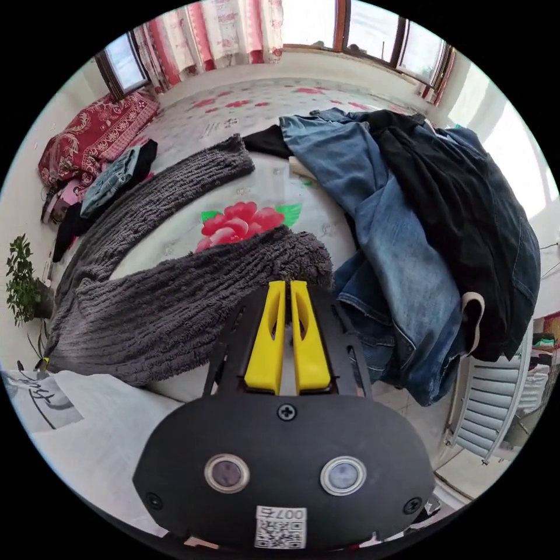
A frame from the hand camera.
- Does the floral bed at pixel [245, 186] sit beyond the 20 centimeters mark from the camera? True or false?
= True
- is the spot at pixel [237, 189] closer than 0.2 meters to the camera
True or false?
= False
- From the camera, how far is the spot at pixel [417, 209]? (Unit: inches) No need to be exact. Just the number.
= 9
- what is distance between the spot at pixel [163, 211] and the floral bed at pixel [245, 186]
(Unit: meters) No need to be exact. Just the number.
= 0.27
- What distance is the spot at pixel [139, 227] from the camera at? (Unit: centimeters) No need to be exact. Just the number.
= 38
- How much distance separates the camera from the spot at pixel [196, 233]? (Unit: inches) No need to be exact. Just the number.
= 15
